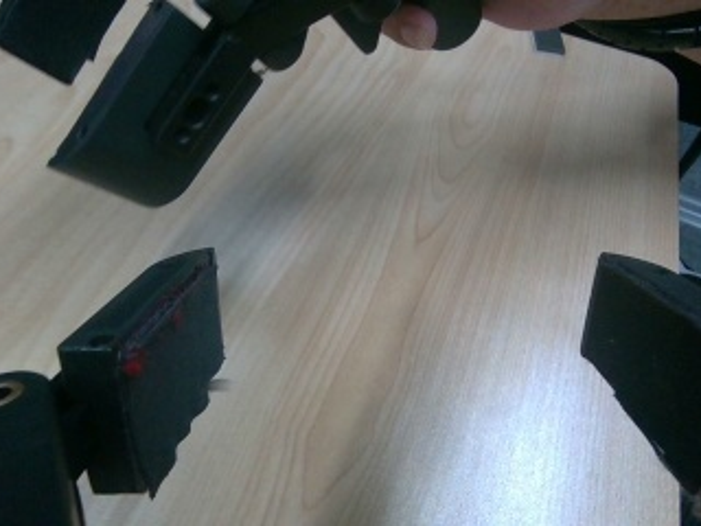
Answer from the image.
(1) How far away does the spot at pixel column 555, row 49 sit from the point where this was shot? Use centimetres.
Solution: 34.2 cm
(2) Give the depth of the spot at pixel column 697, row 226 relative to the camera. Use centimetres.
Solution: 105.2 cm
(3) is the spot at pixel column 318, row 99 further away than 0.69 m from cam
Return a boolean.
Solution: false
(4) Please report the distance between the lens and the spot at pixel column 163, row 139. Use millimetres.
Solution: 93 mm
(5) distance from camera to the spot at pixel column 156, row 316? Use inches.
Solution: 2.5 in
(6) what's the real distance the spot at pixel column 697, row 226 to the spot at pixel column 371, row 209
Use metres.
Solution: 1.120 m
